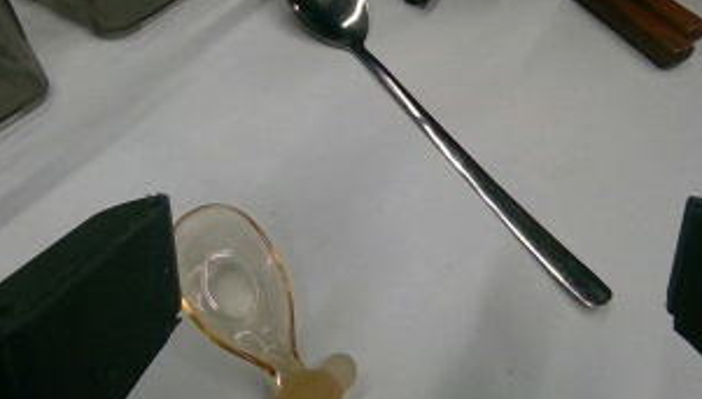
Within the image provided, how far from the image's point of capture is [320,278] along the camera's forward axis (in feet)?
0.483

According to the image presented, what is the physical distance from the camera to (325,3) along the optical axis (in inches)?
8.15

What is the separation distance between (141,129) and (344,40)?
0.086 m

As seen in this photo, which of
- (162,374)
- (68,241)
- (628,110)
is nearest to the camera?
(68,241)

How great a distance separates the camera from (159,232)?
0.255 feet

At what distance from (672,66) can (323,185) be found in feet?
0.567

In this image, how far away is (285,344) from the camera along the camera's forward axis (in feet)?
0.438

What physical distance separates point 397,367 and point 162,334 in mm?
70

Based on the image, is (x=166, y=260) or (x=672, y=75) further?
(x=672, y=75)

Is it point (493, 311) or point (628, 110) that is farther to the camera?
point (628, 110)

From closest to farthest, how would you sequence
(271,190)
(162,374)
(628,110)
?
(162,374), (271,190), (628,110)

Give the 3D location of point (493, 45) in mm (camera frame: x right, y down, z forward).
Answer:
(63, -68, 218)

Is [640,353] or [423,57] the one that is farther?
[423,57]

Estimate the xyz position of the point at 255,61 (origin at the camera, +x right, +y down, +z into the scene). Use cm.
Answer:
(-3.7, -5.4, 20.0)

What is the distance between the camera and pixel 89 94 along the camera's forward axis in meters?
0.183

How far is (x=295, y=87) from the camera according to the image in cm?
19.3

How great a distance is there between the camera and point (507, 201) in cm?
16.6

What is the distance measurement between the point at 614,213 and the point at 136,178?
158 mm

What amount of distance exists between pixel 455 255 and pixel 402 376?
1.61 inches

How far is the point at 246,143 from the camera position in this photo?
0.175 m

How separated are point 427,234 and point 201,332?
7.1 cm

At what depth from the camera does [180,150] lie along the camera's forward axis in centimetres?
17.1

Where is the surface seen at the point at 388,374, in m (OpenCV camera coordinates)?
(0.010, 0.045, 0.132)
